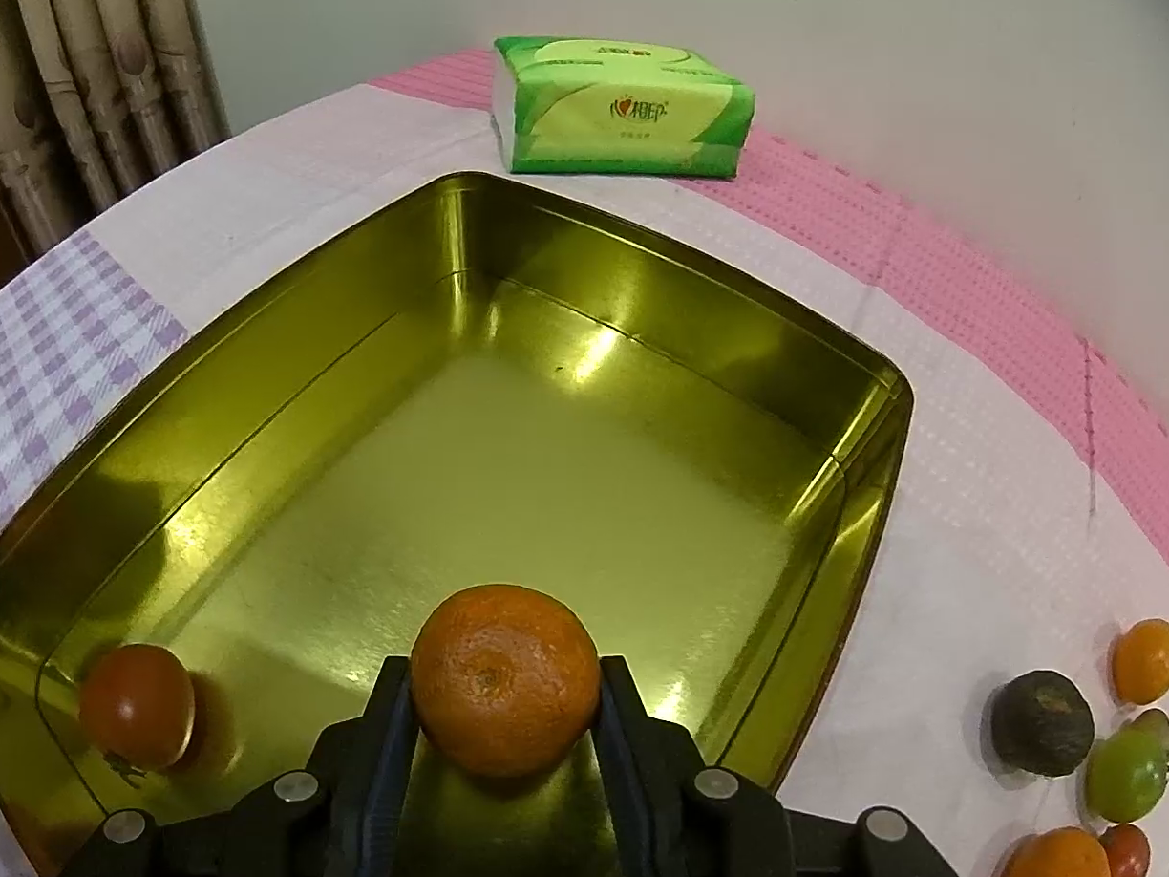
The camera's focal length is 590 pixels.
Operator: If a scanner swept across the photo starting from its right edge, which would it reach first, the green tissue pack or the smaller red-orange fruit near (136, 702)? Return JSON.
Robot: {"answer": "the green tissue pack"}
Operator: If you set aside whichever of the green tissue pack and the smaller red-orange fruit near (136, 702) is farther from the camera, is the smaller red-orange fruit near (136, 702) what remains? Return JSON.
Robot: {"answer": "yes"}
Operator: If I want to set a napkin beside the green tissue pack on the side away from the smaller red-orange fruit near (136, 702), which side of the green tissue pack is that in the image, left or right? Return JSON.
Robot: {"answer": "right"}
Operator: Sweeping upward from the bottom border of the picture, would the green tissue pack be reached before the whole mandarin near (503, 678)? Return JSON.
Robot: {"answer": "no"}
